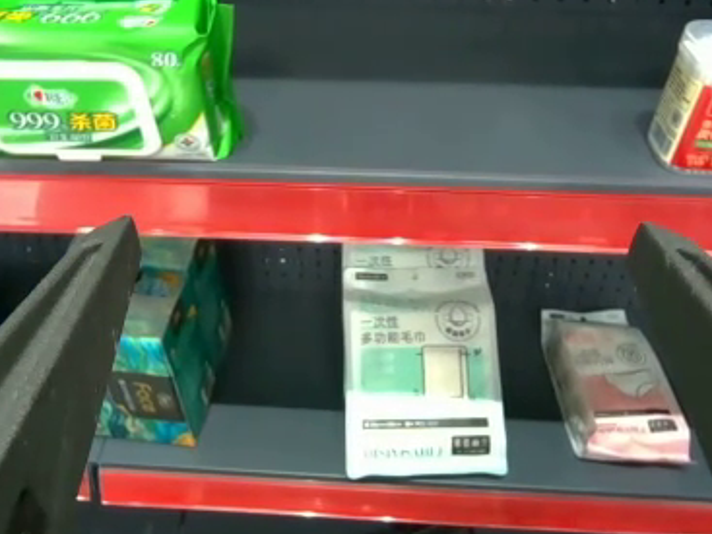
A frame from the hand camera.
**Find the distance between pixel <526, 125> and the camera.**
47.2 centimetres

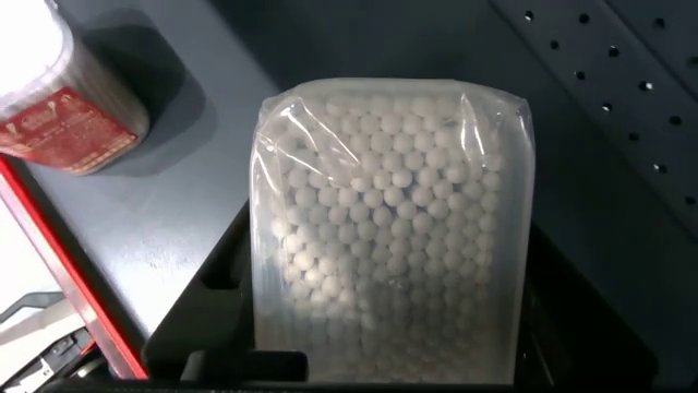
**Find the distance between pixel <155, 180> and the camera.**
19.8 centimetres

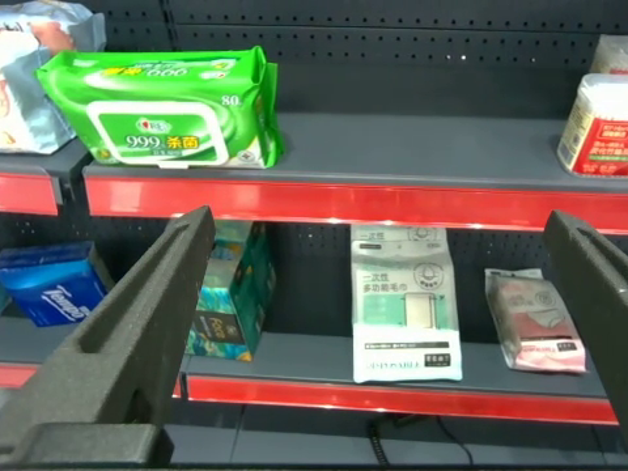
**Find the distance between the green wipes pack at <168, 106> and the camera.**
38.0 centimetres

